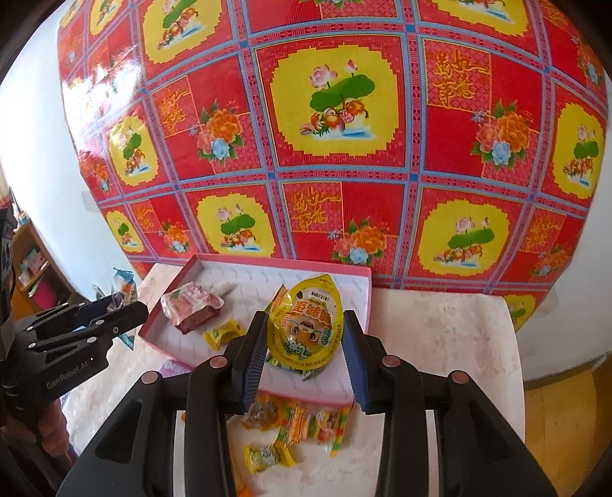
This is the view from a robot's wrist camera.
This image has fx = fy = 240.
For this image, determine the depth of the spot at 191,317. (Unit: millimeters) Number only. 264
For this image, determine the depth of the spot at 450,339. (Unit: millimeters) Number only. 224
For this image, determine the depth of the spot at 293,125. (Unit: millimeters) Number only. 201
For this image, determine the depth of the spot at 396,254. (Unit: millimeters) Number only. 272
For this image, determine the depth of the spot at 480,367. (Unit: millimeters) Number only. 184
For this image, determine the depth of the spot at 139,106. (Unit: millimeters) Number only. 200
